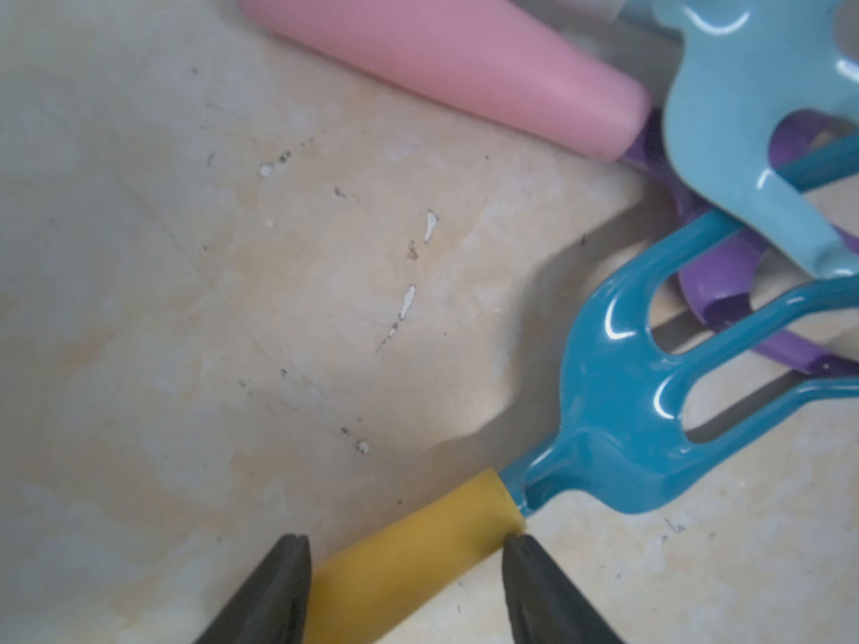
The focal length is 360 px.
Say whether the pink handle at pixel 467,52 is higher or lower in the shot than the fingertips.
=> Higher
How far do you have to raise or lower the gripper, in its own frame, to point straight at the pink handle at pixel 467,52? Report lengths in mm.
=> Up: 105 millimetres
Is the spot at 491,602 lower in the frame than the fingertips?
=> Yes
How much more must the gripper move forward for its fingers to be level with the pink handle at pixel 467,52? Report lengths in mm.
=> 35 millimetres
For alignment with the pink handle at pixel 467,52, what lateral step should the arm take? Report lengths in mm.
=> Right: 16 millimetres
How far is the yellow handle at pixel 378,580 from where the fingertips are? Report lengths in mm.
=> 13 millimetres
